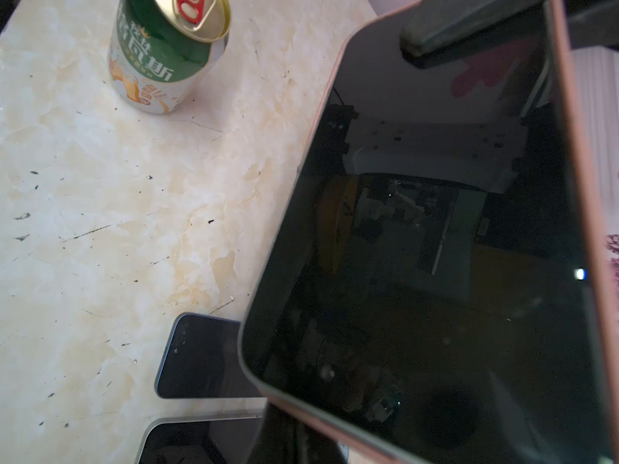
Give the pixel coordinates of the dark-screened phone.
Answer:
(434, 261)

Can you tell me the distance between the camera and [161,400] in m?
0.238

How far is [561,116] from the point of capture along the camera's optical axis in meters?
0.066

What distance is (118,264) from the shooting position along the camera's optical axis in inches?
8.51

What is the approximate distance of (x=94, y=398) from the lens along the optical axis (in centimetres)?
20.3

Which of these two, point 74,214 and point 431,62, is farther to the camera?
point 74,214

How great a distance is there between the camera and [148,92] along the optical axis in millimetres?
200

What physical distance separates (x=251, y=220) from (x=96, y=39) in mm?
207

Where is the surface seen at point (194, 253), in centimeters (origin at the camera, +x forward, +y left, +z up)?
(26.2, 11.9, -2.0)

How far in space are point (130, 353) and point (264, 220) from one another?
7.20 inches

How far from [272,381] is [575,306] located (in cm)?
7.0

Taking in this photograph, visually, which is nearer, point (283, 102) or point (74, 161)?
point (74, 161)

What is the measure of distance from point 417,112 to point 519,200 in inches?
1.52

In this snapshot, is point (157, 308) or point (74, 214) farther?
point (157, 308)

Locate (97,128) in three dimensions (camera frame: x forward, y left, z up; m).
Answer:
(0.206, 0.179, 0.081)

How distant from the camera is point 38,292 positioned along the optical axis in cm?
18.1

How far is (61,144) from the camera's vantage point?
0.190 metres

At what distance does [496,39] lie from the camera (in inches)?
3.28
